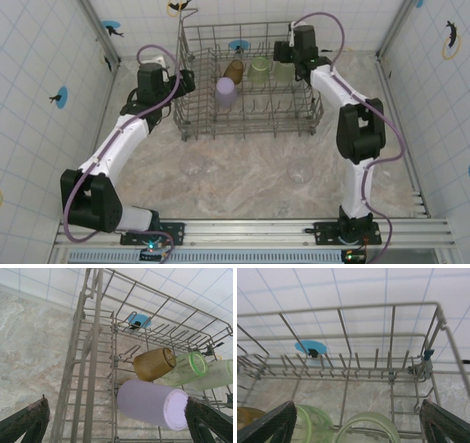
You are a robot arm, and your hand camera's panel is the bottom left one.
I need to center on the lilac cup @ (x=149, y=403). Shift left or right?

Right.

You're trying to reach the amber cup @ (x=152, y=363). Move left or right?

Right.

How far is the amber cup @ (x=152, y=363) in front of your fingers, counting only the direction they point?

19.9 cm.

How much more must the gripper move forward for its fingers to be level with the lilac cup @ (x=149, y=403)?

9.8 cm.

